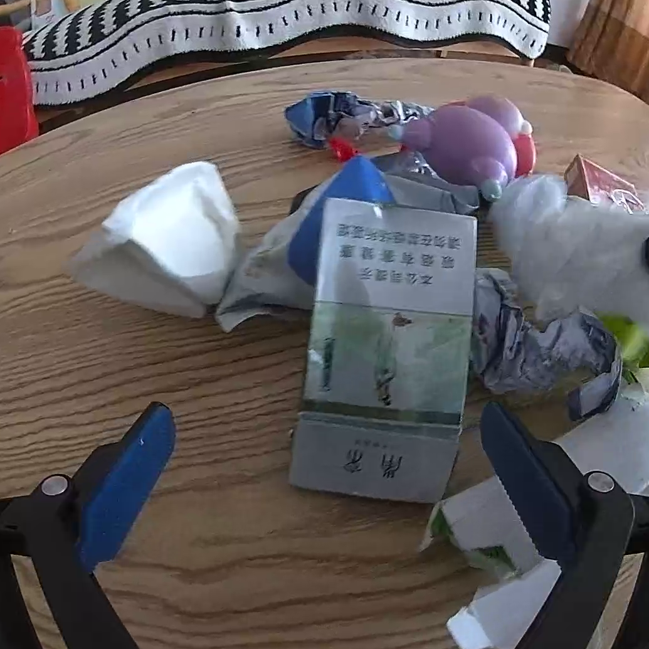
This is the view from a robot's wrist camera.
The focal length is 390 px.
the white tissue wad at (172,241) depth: 13.4 cm
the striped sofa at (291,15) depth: 70.7 cm
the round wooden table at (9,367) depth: 15.8 cm
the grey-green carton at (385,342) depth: 12.7 cm
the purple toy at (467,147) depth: 16.0 cm
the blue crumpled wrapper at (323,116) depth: 23.4 cm
